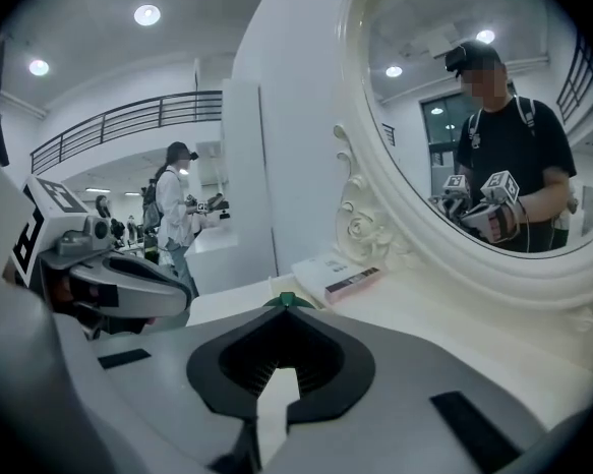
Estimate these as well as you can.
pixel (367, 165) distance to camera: 0.25 m
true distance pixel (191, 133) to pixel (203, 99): 0.80 m
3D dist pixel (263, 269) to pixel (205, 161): 2.76 m
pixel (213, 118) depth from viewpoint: 2.33 m
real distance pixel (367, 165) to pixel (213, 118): 3.52 m
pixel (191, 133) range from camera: 2.26 m
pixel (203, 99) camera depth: 2.13 m
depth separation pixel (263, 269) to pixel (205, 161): 1.50 m
